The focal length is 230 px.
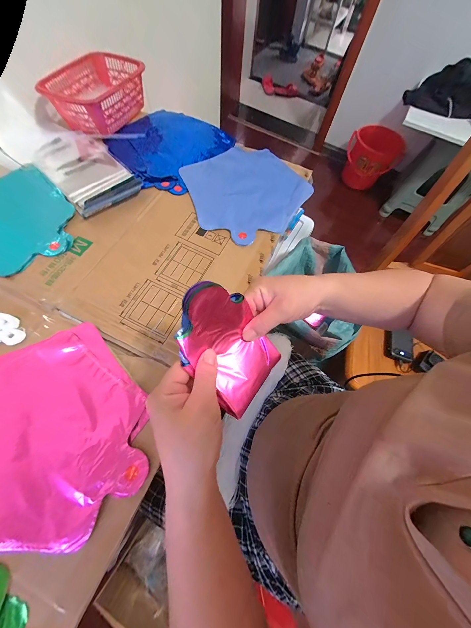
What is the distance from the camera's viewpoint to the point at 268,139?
203.6 cm

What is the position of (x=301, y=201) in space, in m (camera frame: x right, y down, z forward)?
(0.137, -0.234, 0.468)

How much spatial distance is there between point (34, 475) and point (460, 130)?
1.963 meters

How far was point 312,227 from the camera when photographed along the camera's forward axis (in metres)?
1.010

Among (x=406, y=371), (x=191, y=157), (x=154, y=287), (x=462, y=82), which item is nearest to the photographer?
(x=154, y=287)

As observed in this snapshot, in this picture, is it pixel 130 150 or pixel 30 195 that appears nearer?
pixel 30 195

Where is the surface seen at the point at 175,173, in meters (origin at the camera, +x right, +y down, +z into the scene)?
(-0.124, -0.288, 0.463)

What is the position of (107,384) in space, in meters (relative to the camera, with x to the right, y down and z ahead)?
(-0.170, 0.094, 0.299)

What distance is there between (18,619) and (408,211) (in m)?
2.188

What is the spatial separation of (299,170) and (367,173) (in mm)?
1603

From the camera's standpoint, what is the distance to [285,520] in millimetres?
282

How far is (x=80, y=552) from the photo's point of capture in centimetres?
23.6

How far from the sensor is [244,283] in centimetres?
38.3

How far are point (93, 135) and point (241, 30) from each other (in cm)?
205.6

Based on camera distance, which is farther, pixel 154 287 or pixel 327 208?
pixel 327 208

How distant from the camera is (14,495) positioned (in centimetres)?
24.8

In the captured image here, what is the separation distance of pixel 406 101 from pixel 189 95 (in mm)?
1150

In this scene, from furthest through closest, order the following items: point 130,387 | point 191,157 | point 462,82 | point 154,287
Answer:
point 462,82 → point 191,157 → point 154,287 → point 130,387

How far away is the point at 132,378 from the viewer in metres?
0.307

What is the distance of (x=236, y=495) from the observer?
408mm

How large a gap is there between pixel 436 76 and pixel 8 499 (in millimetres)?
2235

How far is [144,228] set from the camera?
0.402 m
